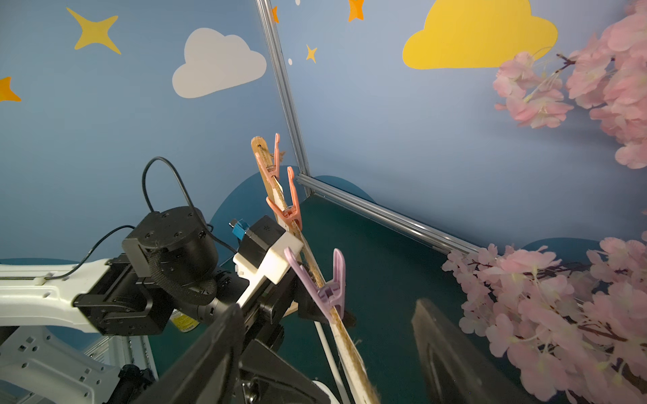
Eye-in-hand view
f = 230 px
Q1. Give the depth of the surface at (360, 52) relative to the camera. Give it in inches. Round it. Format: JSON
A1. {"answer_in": 23}

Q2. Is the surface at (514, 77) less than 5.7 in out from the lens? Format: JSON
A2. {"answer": false}

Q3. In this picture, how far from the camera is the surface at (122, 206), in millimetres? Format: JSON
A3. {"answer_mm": 614}

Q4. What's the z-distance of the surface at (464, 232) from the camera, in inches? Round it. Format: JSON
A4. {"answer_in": 24}

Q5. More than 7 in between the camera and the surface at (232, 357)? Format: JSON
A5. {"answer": false}

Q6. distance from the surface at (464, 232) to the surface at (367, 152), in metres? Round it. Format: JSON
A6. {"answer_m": 0.35}

